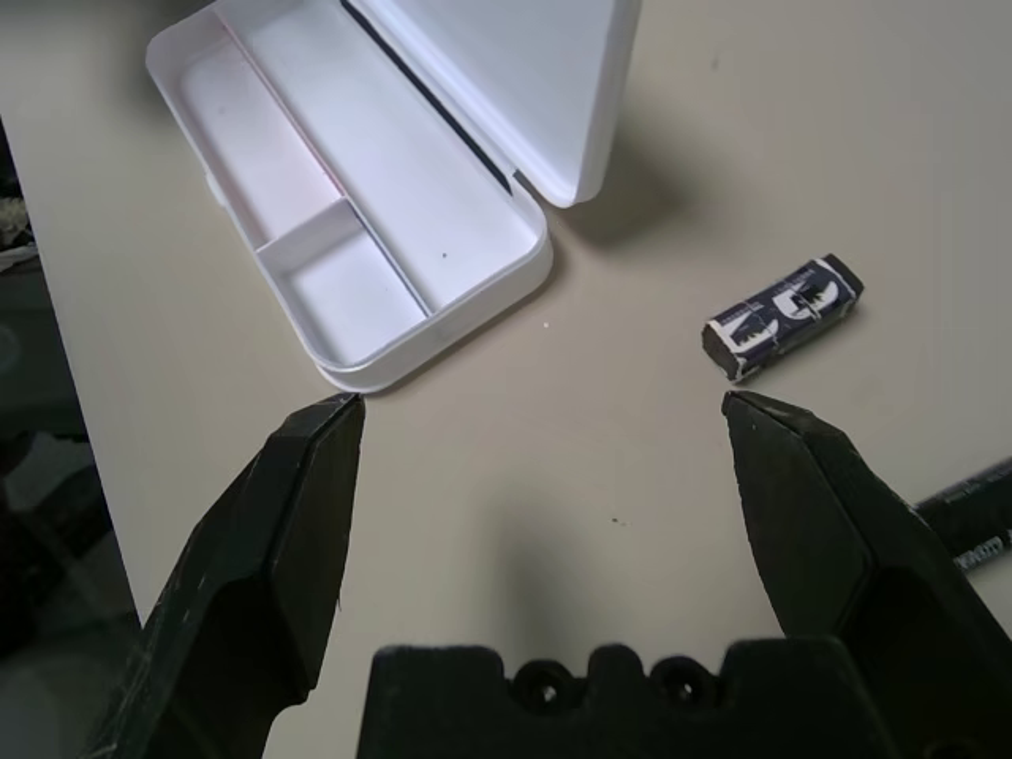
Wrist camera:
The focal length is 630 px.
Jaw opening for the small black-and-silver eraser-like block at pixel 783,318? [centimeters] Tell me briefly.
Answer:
About 1.8 centimeters across.
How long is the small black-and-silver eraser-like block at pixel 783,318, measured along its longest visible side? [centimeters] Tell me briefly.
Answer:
4.6 centimeters.
